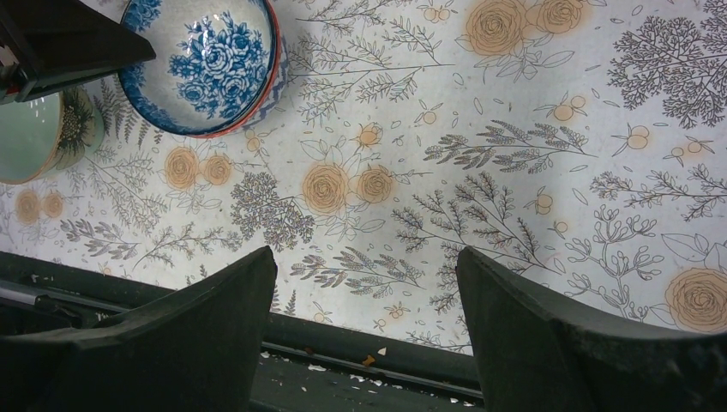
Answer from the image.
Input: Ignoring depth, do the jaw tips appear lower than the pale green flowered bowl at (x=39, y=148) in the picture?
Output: yes
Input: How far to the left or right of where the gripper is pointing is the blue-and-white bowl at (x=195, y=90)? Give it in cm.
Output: left 13.0cm
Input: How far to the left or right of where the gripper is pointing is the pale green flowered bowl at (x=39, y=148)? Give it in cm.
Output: left 30.8cm
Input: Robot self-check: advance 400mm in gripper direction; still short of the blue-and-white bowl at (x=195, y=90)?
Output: no
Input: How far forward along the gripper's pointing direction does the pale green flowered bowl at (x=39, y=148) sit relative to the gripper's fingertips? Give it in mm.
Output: about 184mm
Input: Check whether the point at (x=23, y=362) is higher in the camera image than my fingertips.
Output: no
